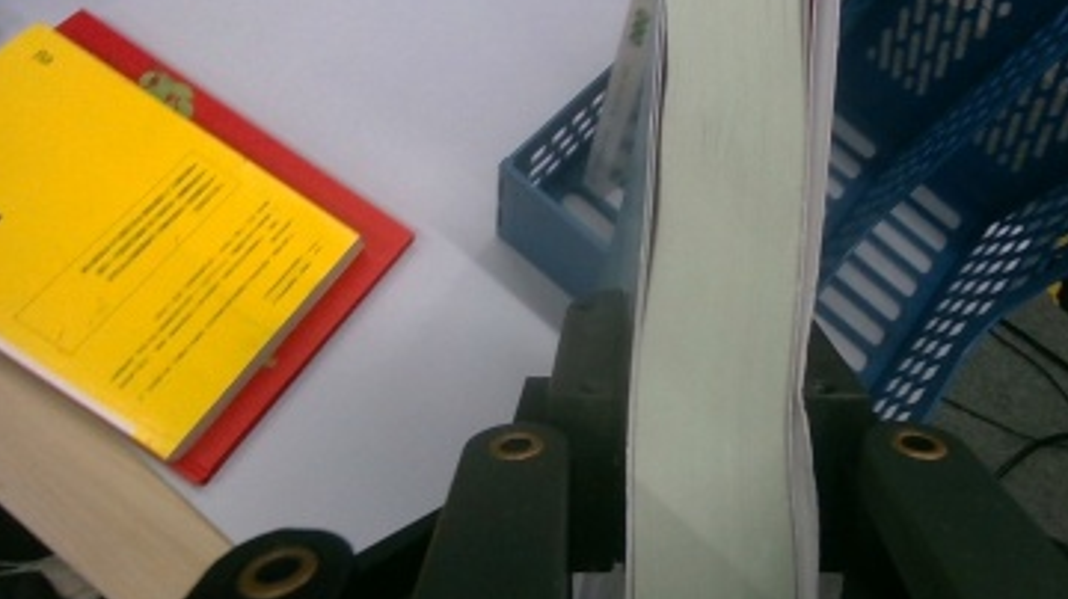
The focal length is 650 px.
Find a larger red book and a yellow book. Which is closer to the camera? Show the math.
Larger red book: pixel (378, 250), depth ≈ 37.8 cm
Yellow book: pixel (155, 238), depth ≈ 34.0 cm
Depths: 34.0 < 37.8
Closer to the camera: yellow book
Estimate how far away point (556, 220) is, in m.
0.331
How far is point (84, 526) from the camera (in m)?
0.333
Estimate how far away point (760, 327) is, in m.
0.077
